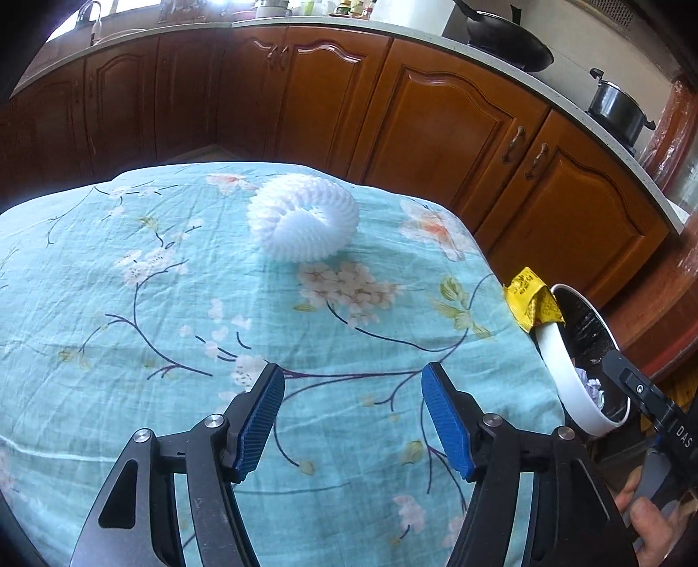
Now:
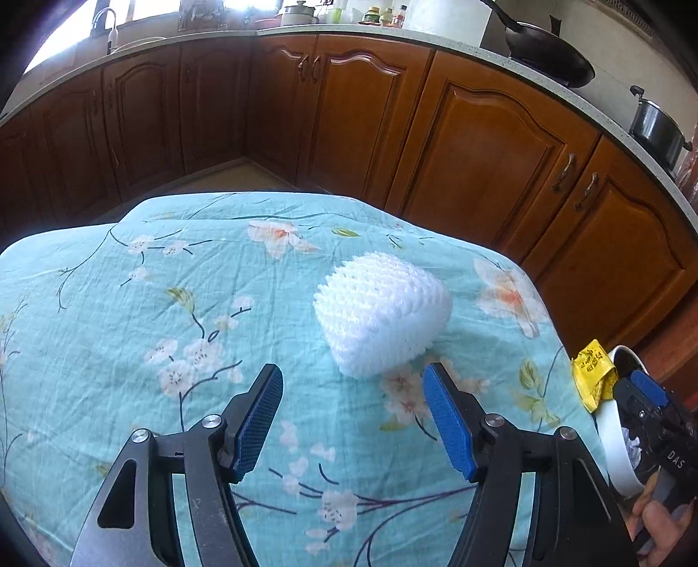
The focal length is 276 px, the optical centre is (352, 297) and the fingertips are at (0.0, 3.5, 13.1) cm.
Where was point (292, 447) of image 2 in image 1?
[217, 319]
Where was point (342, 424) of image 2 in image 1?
[259, 301]
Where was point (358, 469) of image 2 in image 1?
[270, 338]
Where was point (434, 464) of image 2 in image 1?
[345, 345]
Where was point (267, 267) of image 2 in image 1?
[218, 200]
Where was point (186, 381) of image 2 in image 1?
[143, 274]
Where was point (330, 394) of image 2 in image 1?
[253, 279]
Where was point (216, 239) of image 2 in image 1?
[180, 184]
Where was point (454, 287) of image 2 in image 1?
[376, 216]
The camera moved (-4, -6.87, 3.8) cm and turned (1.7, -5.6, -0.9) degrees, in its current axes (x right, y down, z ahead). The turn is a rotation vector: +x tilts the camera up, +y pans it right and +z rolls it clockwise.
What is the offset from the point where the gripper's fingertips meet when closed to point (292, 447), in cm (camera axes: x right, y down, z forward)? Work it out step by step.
Match in image 1: (217, 319)
Lens distortion: too large to triangulate
Estimated depth ≈ 14.0 cm
Right of the camera ≈ -3.5 cm
Down from the camera ≈ 8.7 cm
Offset = (right, down, depth) - fingertips = (-3.5, 8.7, 14.0) - (0.0, 3.5, 13.1) = (-3.5, 5.2, 0.9) cm
Between the fingers? no
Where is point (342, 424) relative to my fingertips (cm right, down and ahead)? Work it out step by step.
Match in image 1: (259, 301)
Lens distortion: too large to triangulate
Estimated depth ≈ 15.5 cm
Right of the camera ≈ -0.6 cm
Down from the camera ≈ 7.7 cm
Offset = (right, down, depth) - fingertips = (-0.6, 7.7, 15.5) - (0.0, 3.5, 13.1) = (-0.6, 4.2, 2.4) cm
Between the fingers? no
